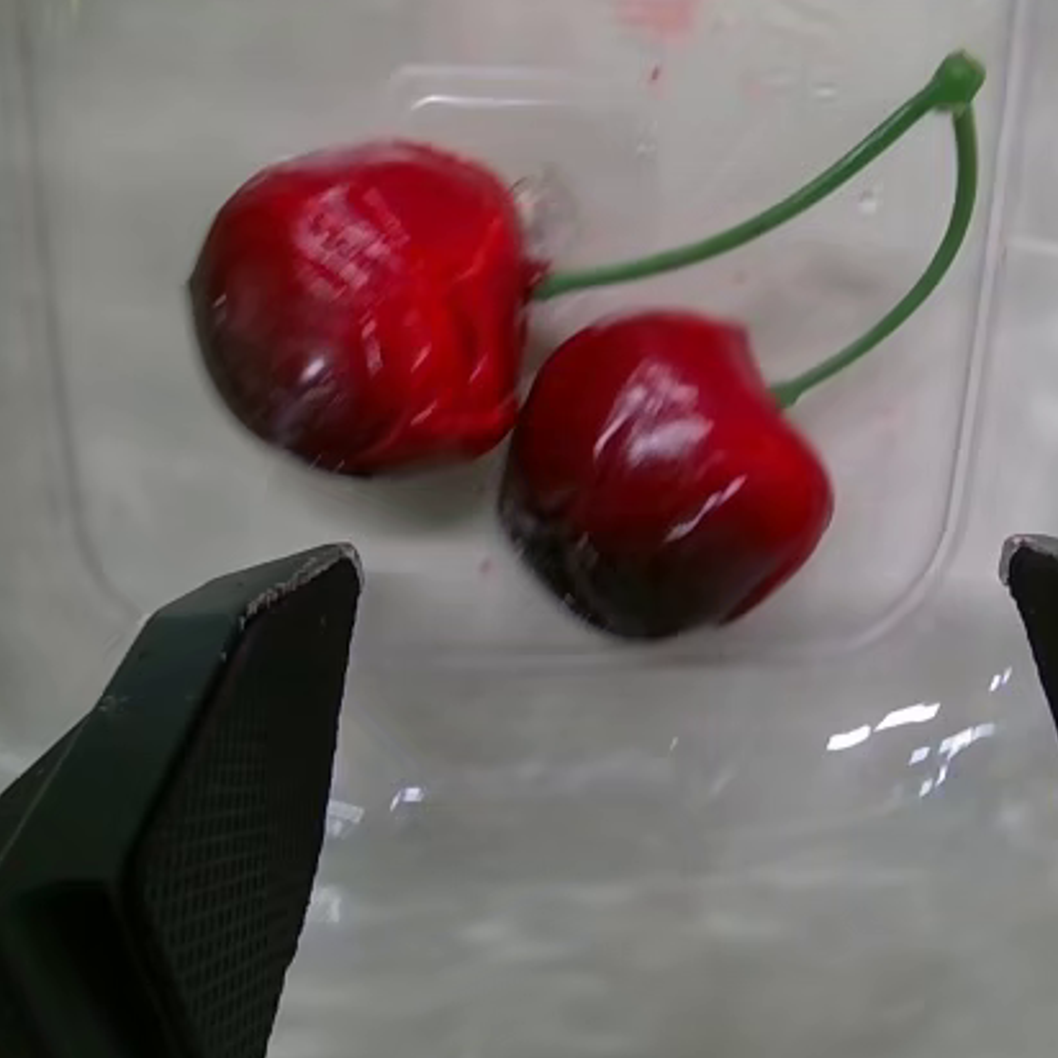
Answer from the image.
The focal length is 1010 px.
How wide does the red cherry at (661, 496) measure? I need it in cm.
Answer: I'd say 3.0cm.
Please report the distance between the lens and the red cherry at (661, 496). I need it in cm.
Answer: Its depth is about 9.5cm.
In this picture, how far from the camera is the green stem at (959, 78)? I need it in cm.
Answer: It's about 11.0cm away.
